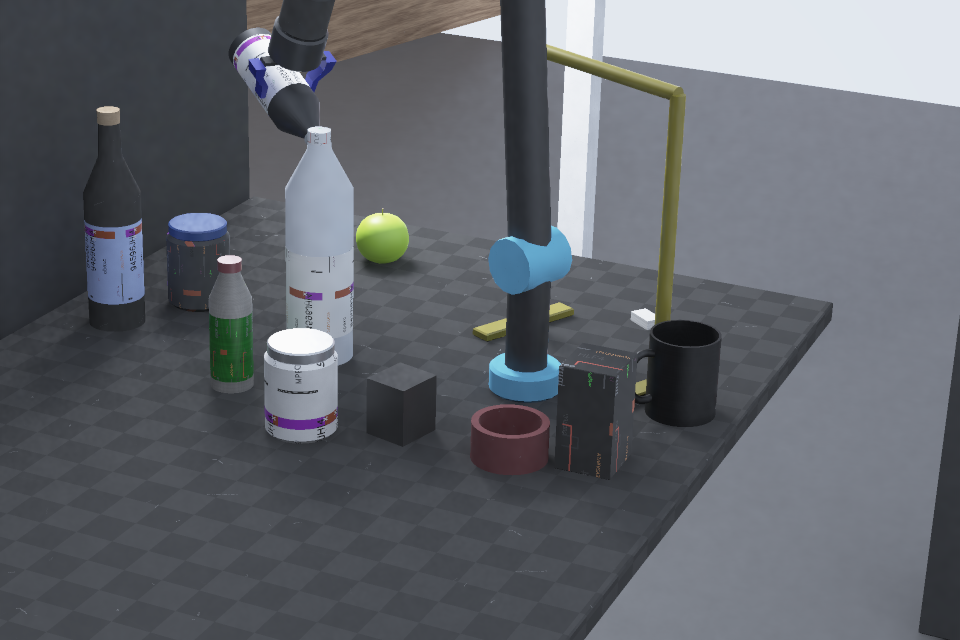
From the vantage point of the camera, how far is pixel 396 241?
2.943 m

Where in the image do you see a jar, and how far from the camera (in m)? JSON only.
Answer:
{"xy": [301, 386], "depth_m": 2.378}

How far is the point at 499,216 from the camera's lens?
18.504 ft

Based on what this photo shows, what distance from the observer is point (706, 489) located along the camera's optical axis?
13.551 feet

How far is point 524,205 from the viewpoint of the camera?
8.073 feet

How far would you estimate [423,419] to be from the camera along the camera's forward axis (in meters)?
2.433

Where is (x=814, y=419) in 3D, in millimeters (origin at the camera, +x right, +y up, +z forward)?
(745, -222, 4459)

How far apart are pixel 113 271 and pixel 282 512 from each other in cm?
57.8

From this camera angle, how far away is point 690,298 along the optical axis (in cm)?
288.5

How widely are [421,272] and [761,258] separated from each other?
2.584 metres

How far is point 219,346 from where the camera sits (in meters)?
2.519

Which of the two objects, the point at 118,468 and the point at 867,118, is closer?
the point at 118,468

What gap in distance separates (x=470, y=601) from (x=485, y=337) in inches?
27.02

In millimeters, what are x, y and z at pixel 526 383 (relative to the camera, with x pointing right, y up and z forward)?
(59, -80, 2525)

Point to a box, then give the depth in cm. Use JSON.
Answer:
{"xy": [595, 410], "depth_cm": 232.2}

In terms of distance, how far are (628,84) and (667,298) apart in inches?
10.79

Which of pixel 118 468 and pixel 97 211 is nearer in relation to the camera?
pixel 118 468

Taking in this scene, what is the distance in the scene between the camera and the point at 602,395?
2312mm
